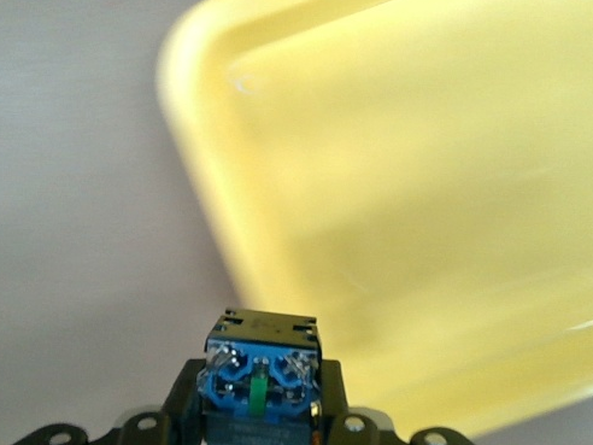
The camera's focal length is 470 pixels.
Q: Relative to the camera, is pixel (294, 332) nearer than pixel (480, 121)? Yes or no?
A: yes
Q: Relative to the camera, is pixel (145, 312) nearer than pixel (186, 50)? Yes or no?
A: no
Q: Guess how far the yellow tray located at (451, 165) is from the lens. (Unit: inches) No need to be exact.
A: 10 inches
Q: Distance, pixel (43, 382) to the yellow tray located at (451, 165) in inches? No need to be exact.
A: 10 inches
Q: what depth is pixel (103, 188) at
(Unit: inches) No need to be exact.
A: 10 inches
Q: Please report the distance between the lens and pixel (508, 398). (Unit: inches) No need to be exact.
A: 11 inches
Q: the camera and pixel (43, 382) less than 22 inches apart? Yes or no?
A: yes
